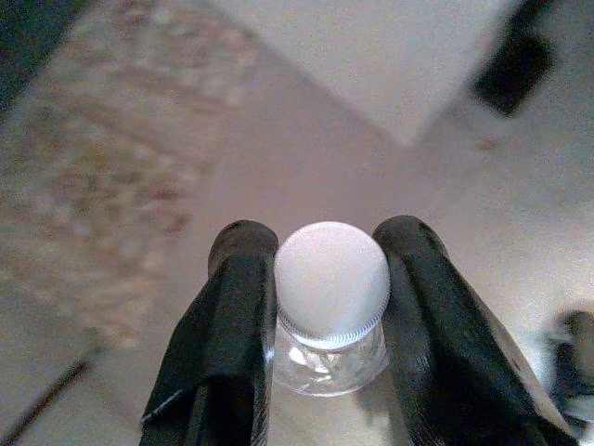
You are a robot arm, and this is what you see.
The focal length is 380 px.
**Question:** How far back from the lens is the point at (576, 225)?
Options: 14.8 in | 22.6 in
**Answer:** 22.6 in

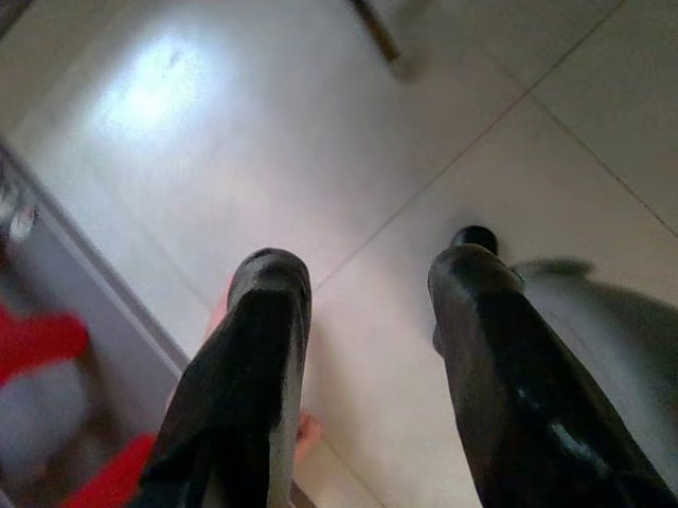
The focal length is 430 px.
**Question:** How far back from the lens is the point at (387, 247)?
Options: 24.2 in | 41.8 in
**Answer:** 24.2 in

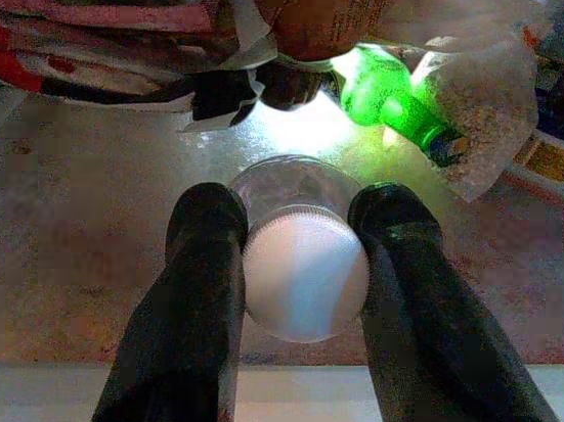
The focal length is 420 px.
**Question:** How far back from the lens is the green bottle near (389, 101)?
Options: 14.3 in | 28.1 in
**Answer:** 14.3 in

